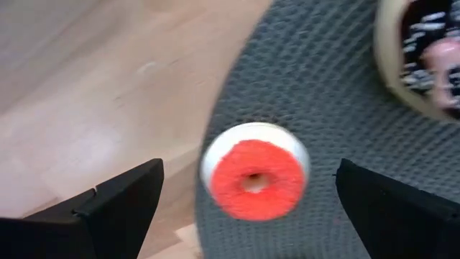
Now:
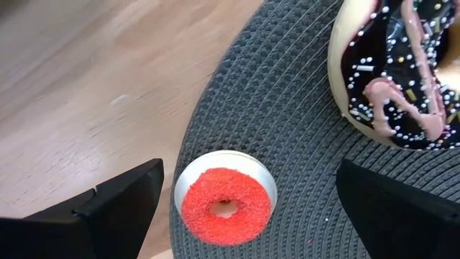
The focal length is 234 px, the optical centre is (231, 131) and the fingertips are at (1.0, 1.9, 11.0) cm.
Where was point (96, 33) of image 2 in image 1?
out of view
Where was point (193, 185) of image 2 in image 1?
[224, 157]
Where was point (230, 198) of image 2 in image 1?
[262, 171]
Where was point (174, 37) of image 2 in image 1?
out of view
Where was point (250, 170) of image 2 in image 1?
[284, 143]
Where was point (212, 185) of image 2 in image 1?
[244, 158]
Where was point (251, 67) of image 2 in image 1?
[289, 32]
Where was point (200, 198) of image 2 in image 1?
[231, 171]
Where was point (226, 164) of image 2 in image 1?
[259, 136]
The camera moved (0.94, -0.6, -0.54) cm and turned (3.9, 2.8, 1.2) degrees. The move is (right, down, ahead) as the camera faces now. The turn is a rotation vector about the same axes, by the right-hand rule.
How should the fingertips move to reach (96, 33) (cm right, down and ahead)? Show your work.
Same point in image 1: out of view, so can't triangulate
Depth: about 10.2 cm
Right of the camera = (x - centre x) * depth / focal length = (96 - 231) * 10.2 / 234 = -5.9 cm
Down from the camera = (y - centre y) * depth / focal length = (33 - 131) * 10.2 / 234 = -4.3 cm
Offset = (right, down, depth) - fingertips = (-5.9, -4.3, 10.2) - (1.0, 1.9, 11.0) = (-6.9, -6.2, -0.8) cm
If I closed now, would that point be between the fingertips? no
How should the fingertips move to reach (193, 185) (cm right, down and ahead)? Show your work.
Same point in image 1: (224, 157)
Lens distortion: small
With the camera's turn undone = (224, 157) rotated by (-3.9, -2.8, -1.2) degrees = (213, 174)
Parallax in x = 213 - 193 = 20 px
Pixels from centre = 213 - 231 = -18 px
Depth = (focal length * move right - pixels from centre * move ahead) / parallax = (234 * 0.94 - (-18) * (-0.54)) / 20 = (219.96 - 9.72) / 20 = 210.24 / 20 = 10.5 cm
Right of the camera = (x - centre x) * depth / focal length = (193 - 231) * 10.5 / 234 = -1.7 cm
Down from the camera = (y - centre y) * depth / focal length = (185 - 131) * 10.5 / 234 = 2.4 cm
Offset = (right, down, depth) - fingertips = (-1.7, 2.4, 10.5) - (1.0, 1.9, 11.0) = (-2.7, 0.5, -0.5) cm
If I closed now, would that point be between the fingertips? maybe
